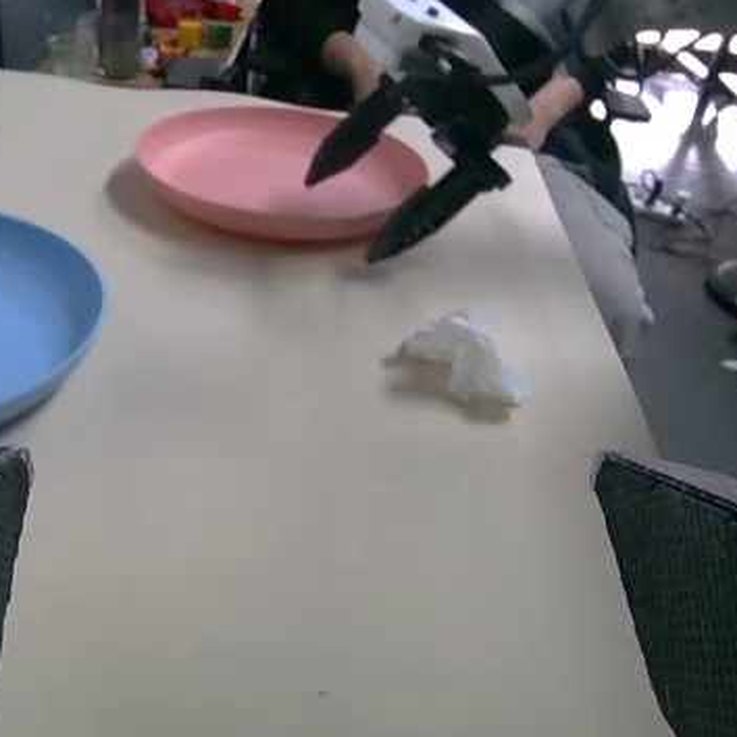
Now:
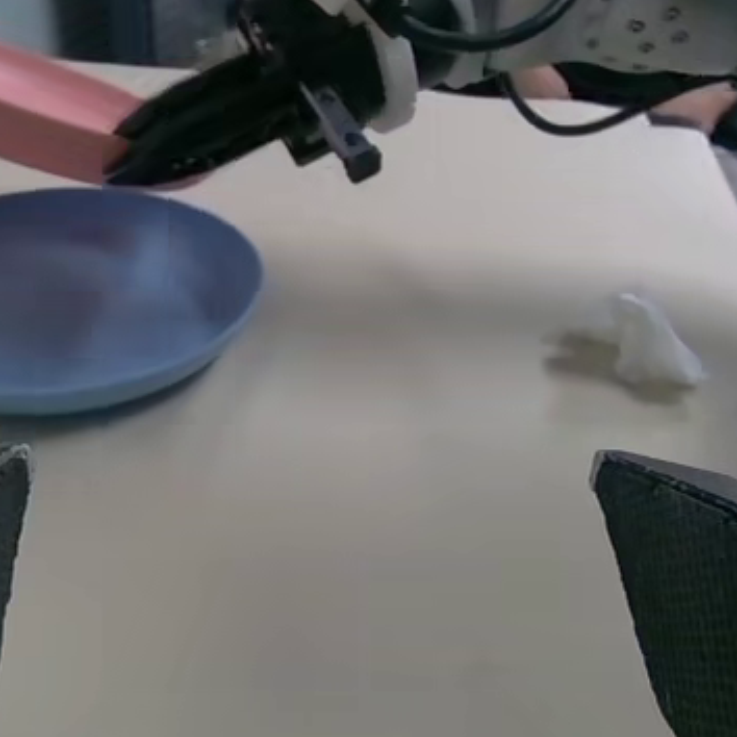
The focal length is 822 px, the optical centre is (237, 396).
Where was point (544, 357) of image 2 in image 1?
[380, 376]
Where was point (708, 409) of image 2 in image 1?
[533, 425]
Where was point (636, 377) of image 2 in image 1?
[467, 395]
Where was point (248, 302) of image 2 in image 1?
[92, 325]
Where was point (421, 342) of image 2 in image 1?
[265, 364]
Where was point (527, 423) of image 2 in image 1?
[366, 445]
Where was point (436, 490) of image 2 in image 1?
[278, 519]
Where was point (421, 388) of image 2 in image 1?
[264, 412]
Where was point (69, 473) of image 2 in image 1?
out of view
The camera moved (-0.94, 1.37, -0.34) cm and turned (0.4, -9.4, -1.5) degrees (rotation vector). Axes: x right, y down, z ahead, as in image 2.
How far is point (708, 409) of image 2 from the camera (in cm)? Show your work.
Match in image 1: (533, 425)
Lens distortion: small
Without the rotation = (533, 425) rotated by (-0.4, 9.4, 1.5) degrees = (696, 443)
Shift in y = 443 − 409 = 34 px
Pixels from centre = 443 − 396 = 47 px
Depth = (focal length × move down − pixels from centre × move ahead) / shift = (822 × 1.37 − 47 × (-0.34)) / 34 = (1126.14 − (-15.98)) / 34 = 1142.12 / 34 = 33.6 cm
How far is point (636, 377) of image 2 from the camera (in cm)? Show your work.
Match in image 1: (467, 395)
Lens distortion: small
Without the rotation = (467, 395) rotated by (-0.4, 9.4, 1.5) degrees = (621, 409)
Shift in y = 409 − 377 = 32 px
Pixels from centre = 409 − 396 = 13 px
Depth = (focal length × move down − pixels from centre × move ahead) / shift = (822 × 1.37 − 13 × (-0.34)) / 32 = (1126.14 − (-4.42)) / 32 = 1130.56 / 32 = 35.3 cm
